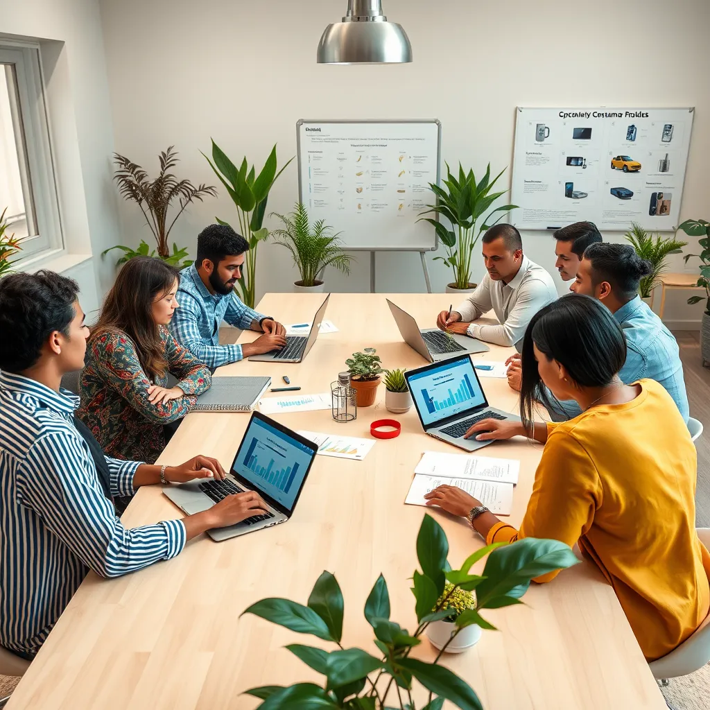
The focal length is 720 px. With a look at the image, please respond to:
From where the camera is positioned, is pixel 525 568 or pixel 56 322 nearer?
pixel 525 568

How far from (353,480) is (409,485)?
166 millimetres

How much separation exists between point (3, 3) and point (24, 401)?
350 cm

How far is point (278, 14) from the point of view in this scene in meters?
5.42

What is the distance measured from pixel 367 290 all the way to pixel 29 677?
4.95 meters

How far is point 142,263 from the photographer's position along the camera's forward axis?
2.61m

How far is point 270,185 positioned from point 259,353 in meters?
2.49

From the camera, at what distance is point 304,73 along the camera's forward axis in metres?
5.55

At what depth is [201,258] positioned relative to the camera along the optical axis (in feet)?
10.9

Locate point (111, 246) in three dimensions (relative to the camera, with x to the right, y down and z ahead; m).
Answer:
(-1.94, -0.86, 5.72)

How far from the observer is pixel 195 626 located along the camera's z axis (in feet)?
5.00

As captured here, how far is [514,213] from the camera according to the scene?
5.86 metres

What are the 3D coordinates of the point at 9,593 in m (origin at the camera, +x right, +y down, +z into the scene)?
(-0.80, 0.55, 1.66)

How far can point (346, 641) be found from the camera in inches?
57.4

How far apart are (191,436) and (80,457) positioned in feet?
2.78

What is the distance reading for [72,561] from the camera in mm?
1715

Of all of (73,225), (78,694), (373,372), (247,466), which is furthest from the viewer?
(73,225)

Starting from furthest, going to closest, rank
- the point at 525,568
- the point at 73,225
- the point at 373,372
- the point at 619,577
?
1. the point at 73,225
2. the point at 373,372
3. the point at 619,577
4. the point at 525,568

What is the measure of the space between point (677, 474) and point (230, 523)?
109 cm

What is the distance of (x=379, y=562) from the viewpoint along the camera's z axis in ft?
5.65

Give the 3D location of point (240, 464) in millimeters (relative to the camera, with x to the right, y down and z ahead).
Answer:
(-331, 319, 2088)

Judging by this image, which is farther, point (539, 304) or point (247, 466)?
point (539, 304)

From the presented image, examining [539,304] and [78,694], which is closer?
[78,694]
